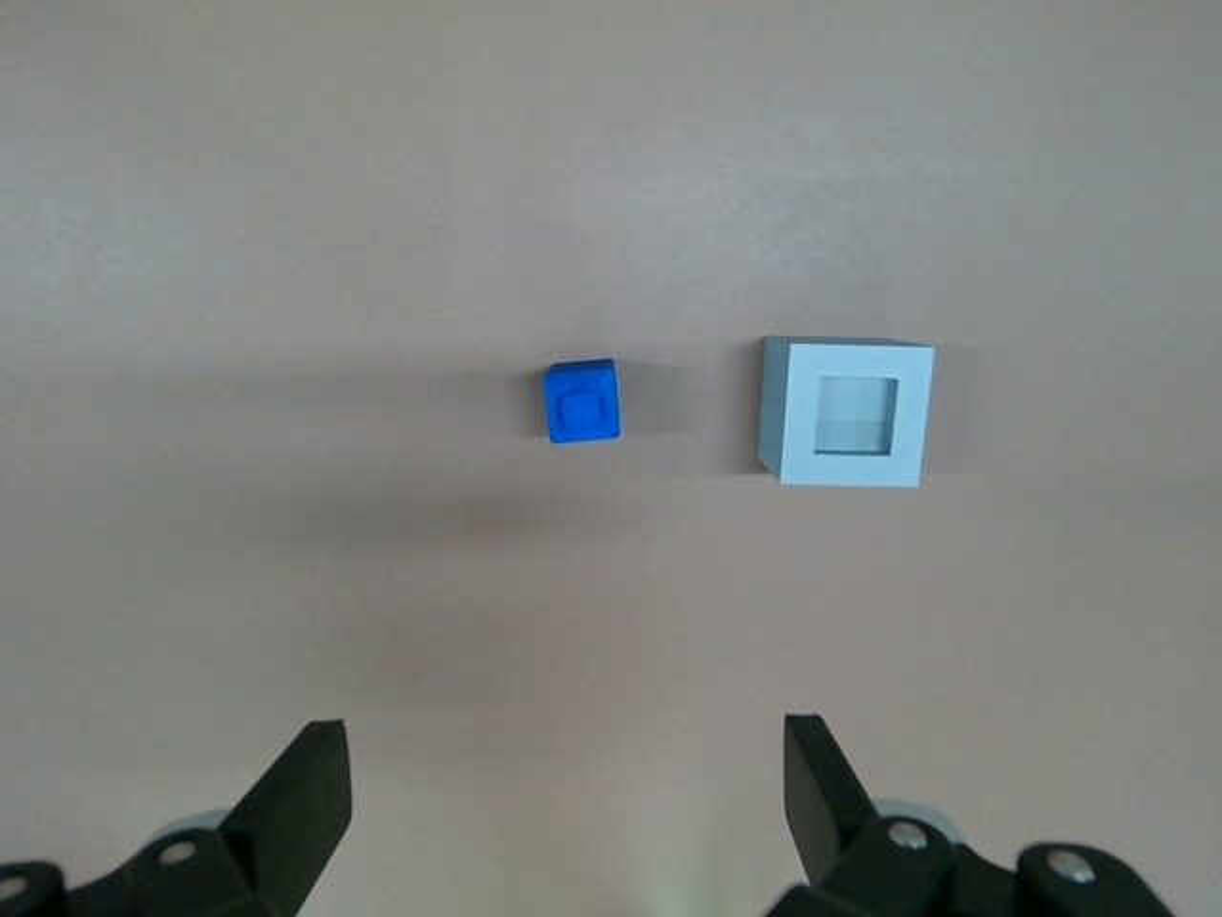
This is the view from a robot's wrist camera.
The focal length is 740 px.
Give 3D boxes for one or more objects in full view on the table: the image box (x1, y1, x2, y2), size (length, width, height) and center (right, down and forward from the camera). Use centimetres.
blue cube: [544, 359, 621, 443], [4.7, 4.6, 7.7], [-1.8, -4.2, 50.3] cm
light blue square block: [758, 336, 934, 487], [9.6, 9.2, 8.2], [15.2, -3.7, 50.1] cm

